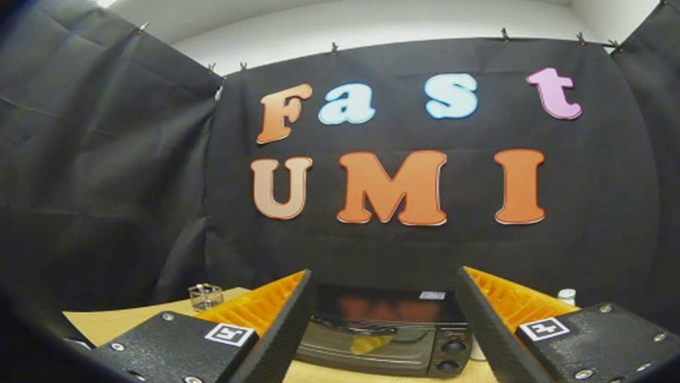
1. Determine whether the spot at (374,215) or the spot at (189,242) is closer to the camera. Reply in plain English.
That's the spot at (374,215).
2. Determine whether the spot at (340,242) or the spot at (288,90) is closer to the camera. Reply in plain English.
That's the spot at (340,242).
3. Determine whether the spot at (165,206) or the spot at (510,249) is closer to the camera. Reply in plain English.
That's the spot at (510,249).
